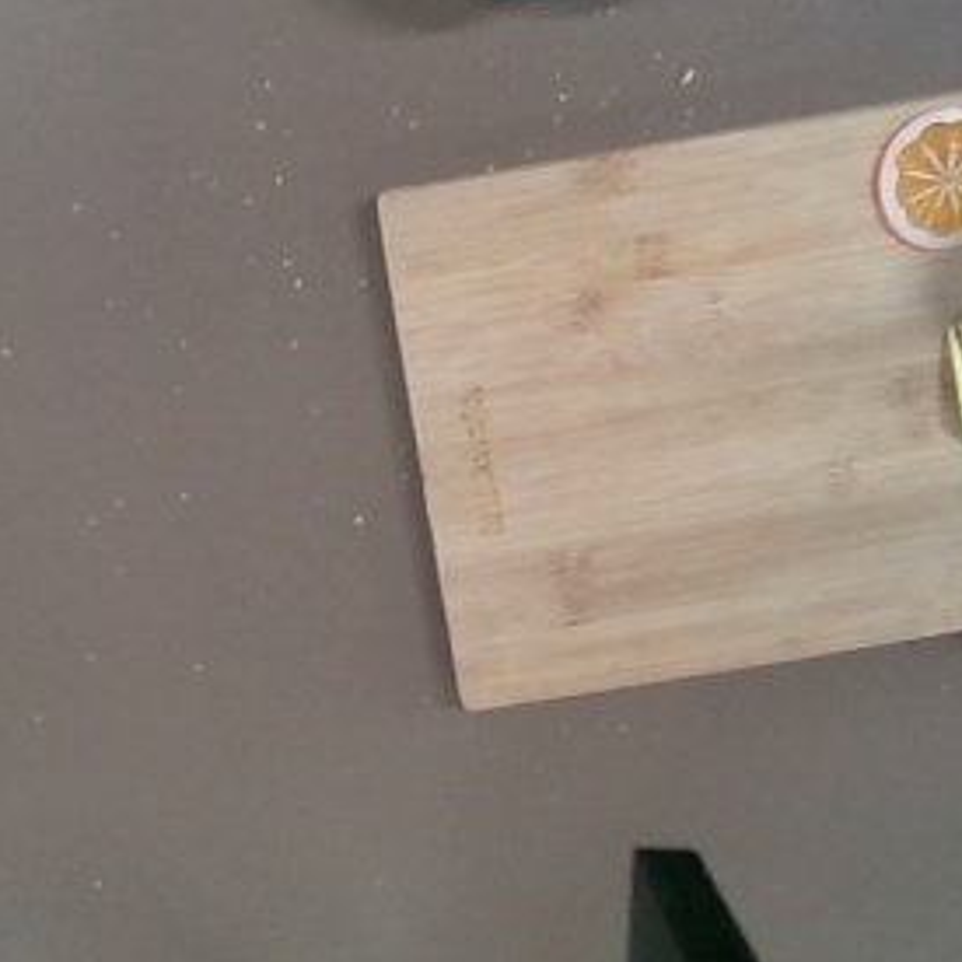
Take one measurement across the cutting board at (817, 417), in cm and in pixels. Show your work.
Physical span ≈ 23.8 cm
Opposite edges: (769, 127), (856, 649)
Span in the image = √((856 - 769)² + (649 - 127)²) = 529 px
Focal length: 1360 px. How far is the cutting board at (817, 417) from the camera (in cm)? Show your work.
Distance = focal length · physical span / span in the image = 1360 · 23.8 / 529 = 61.2 cm
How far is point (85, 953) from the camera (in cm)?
66.6
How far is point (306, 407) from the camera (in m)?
0.60
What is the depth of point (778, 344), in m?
0.58
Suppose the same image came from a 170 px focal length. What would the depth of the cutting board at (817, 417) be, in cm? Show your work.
Distance = focal length · physical span / span in the image = 170 · 23.8 / 529 = 7.6 cm
